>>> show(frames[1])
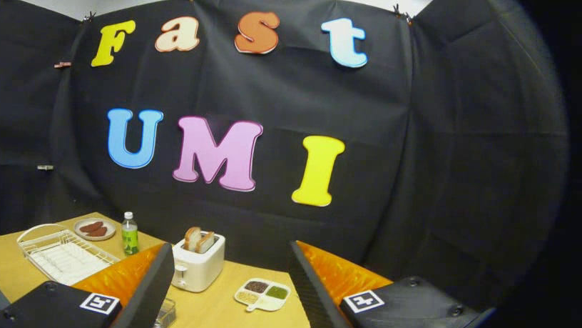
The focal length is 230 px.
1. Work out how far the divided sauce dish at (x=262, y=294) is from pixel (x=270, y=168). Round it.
About 20 inches.
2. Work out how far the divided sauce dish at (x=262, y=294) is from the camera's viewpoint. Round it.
About 24 inches.
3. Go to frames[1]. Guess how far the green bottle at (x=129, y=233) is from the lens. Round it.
About 24 inches.
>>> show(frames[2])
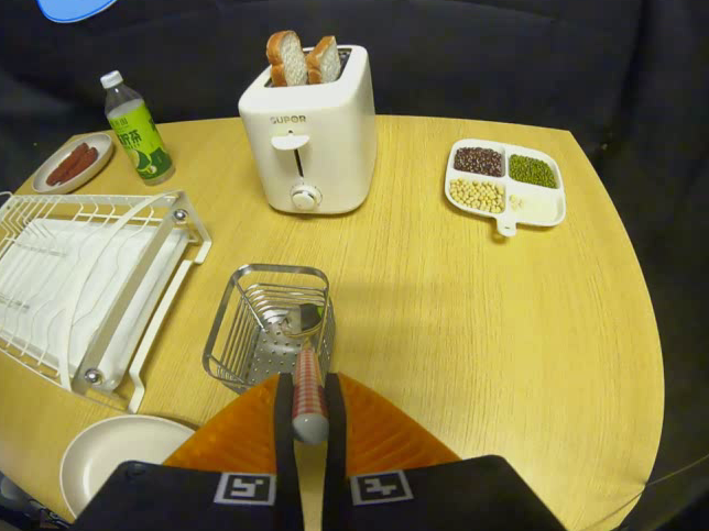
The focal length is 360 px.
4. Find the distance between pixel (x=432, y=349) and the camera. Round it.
About 12 inches.
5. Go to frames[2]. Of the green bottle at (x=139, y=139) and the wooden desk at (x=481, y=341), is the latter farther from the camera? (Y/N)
N.
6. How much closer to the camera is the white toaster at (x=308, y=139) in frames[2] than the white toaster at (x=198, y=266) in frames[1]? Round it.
9 inches.
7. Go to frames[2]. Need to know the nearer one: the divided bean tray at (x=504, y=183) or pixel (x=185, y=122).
The divided bean tray at (x=504, y=183).
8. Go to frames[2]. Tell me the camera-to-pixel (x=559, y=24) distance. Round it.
About 17 inches.
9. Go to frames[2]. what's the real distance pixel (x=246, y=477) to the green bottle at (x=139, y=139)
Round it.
About 20 inches.
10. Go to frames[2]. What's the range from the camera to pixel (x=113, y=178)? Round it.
About 20 inches.
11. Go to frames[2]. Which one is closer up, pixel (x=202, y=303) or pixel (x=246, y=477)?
Pixel (x=246, y=477).
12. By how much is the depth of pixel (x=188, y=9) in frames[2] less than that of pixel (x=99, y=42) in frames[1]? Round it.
14 inches.
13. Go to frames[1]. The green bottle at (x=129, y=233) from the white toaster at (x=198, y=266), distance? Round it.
About 12 inches.
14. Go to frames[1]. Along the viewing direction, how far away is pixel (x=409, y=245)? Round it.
About 32 inches.
